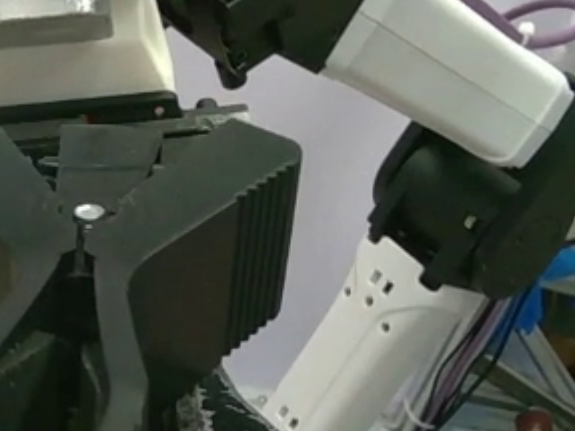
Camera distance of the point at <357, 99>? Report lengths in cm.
About 78.4 centimeters from the camera.
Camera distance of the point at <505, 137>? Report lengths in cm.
About 44.4 centimeters from the camera.
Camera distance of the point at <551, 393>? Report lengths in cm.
About 110.4 centimeters from the camera.
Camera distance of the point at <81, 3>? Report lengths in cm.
About 16.3 centimeters from the camera.
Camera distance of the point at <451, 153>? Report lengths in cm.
About 48.0 centimeters from the camera.
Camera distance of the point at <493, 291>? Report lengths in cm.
About 50.4 centimeters from the camera.
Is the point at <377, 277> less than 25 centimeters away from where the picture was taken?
no
